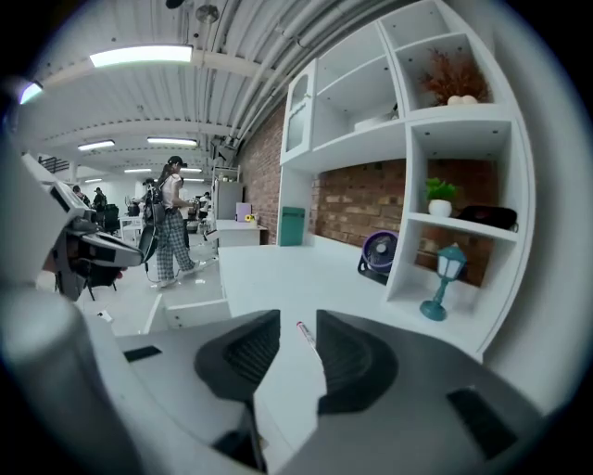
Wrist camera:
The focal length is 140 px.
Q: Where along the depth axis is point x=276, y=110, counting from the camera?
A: 149.1cm
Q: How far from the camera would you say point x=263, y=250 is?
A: 75.4cm
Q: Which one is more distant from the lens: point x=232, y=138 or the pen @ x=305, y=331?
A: point x=232, y=138
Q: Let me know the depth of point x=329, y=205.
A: 90.8cm
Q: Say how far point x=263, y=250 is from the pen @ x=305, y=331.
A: 56.7cm
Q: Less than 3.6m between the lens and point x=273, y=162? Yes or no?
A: yes
